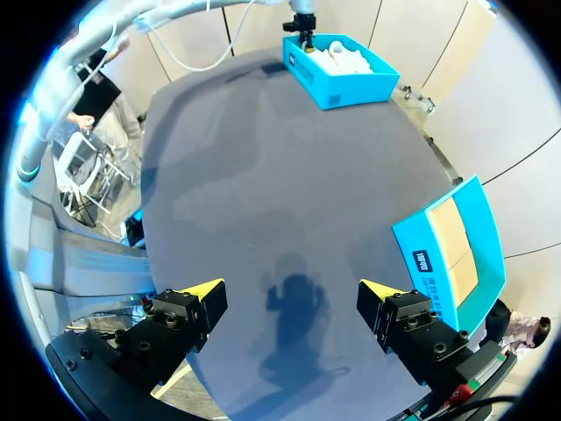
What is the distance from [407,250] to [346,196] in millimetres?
206

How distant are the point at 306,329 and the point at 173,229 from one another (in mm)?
418

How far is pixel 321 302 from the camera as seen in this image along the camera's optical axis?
38.1 cm

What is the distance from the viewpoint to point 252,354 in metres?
0.342

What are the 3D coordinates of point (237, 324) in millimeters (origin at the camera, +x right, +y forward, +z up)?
(-128, 364, -252)

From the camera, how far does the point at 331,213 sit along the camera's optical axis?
1.421 ft

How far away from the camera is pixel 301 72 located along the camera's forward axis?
19.98 inches

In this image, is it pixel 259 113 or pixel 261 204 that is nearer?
pixel 261 204

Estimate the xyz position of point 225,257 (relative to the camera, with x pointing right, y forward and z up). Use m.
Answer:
(-0.157, 0.404, -0.097)

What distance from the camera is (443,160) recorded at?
1331mm

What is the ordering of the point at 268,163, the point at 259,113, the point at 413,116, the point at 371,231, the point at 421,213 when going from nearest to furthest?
the point at 421,213 → the point at 371,231 → the point at 268,163 → the point at 259,113 → the point at 413,116

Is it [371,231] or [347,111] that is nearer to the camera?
[371,231]

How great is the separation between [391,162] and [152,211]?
0.719m

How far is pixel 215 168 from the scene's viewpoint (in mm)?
463

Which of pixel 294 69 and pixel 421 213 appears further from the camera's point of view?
pixel 294 69

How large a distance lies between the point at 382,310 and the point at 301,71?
694 millimetres

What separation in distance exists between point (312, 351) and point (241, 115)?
0.694 metres

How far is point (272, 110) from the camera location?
1.701ft

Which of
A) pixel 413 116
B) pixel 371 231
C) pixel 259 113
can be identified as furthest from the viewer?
pixel 413 116

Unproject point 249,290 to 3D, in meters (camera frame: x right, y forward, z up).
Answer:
(-0.098, 0.385, -0.169)

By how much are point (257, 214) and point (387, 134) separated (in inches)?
18.78

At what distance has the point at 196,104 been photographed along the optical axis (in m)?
0.538

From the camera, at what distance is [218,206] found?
0.435 metres
